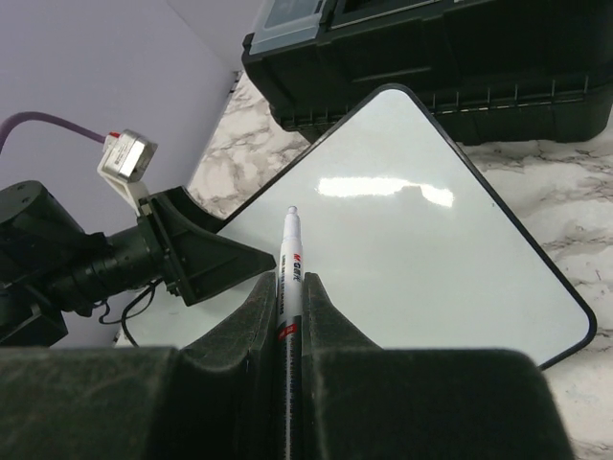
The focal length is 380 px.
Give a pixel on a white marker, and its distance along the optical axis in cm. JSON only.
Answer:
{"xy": [289, 260], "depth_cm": 15.0}

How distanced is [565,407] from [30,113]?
0.832 metres

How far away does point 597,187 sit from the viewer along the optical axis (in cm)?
39.9

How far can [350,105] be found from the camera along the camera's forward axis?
474mm

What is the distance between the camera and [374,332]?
1.181ft

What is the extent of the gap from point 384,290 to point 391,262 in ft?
0.093

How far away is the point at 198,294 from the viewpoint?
1.075ft

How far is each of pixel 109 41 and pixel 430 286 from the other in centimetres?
72.0

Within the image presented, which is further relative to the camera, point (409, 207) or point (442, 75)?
point (442, 75)

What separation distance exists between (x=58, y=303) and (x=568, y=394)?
475mm

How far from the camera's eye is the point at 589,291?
367 mm

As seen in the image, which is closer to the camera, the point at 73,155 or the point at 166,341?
the point at 166,341

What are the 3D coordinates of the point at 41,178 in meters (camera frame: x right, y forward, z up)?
(-0.461, 0.640, 0.092)

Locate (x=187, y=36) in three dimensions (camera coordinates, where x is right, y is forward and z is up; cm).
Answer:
(-26.5, 81.1, 42.4)

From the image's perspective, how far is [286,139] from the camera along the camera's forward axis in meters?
0.693

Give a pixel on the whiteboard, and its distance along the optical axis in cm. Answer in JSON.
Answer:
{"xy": [412, 249], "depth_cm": 34.4}

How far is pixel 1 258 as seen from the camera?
0.290m

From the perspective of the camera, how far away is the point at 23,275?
1.006 feet
